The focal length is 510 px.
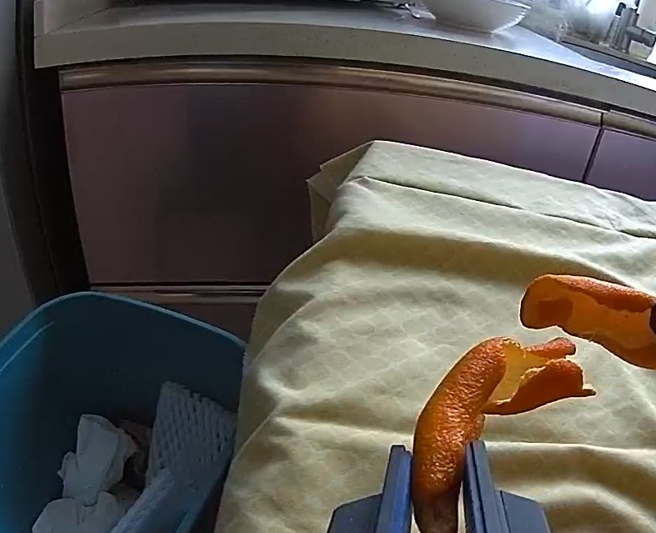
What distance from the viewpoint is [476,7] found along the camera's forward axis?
0.67 meters

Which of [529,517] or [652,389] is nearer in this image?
[529,517]

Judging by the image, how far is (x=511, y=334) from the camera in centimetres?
25.8

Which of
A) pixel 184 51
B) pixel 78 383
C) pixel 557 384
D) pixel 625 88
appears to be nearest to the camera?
pixel 557 384

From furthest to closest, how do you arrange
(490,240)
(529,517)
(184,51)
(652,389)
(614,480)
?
(184,51) > (490,240) > (652,389) > (614,480) > (529,517)

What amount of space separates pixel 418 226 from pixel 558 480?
7.21 inches

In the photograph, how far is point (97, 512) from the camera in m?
0.34

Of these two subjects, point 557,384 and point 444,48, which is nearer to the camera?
point 557,384

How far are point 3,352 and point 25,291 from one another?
35.8 centimetres

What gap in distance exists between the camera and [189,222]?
680 mm

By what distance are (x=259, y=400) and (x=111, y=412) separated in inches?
8.76

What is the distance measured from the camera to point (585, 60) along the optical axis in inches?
26.59

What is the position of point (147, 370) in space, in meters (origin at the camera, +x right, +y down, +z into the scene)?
(-0.133, 0.071, 0.353)

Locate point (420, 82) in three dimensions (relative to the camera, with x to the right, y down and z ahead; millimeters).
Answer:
(104, -226, 591)

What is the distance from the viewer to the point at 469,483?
0.10 metres

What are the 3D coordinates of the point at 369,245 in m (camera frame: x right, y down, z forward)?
(0.024, -0.012, 0.303)

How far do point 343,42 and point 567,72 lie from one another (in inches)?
11.43

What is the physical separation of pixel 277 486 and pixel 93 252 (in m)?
0.62

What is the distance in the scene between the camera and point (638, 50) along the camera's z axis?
1.02 metres

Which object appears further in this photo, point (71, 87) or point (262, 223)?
point (262, 223)

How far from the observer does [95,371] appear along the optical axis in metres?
0.36

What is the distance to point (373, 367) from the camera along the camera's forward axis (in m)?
0.23

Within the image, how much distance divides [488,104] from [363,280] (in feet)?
1.41
